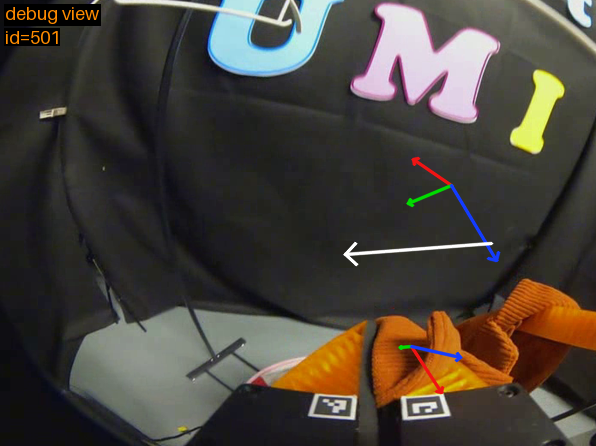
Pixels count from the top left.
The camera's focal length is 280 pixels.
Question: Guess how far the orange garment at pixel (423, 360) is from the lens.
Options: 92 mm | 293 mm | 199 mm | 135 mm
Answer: 92 mm

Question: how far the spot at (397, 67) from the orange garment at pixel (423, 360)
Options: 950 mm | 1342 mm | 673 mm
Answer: 673 mm

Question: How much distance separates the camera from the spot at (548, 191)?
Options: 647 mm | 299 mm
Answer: 647 mm

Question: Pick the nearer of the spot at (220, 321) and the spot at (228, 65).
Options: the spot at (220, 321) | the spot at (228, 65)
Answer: the spot at (228, 65)

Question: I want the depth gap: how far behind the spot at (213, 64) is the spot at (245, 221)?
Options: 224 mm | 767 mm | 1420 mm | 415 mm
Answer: 224 mm

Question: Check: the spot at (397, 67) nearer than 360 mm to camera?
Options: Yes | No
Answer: No

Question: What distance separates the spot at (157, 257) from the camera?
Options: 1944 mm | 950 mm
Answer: 950 mm

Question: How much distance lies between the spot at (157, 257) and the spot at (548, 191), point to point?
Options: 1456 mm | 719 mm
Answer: 1456 mm

